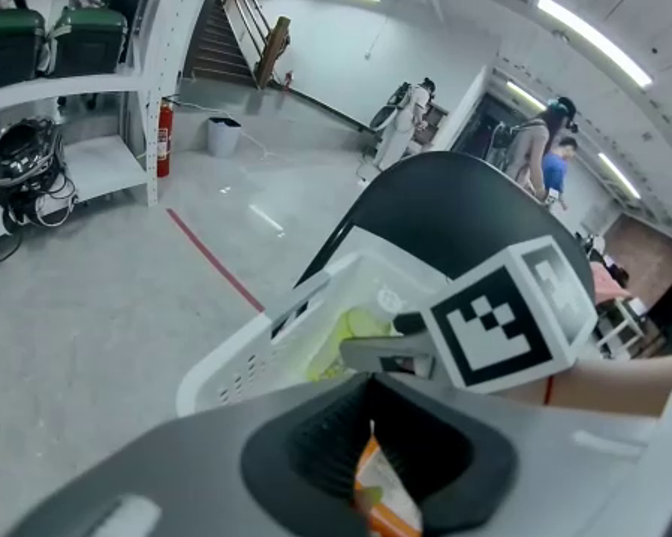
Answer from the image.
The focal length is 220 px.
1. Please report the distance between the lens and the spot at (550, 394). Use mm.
~87 mm
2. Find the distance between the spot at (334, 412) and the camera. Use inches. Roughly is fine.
~3 in
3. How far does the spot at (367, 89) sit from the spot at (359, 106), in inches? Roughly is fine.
~14 in
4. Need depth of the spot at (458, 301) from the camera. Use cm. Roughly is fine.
~11 cm
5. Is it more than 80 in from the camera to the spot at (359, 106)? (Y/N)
Y
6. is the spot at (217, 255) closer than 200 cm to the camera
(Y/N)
Y
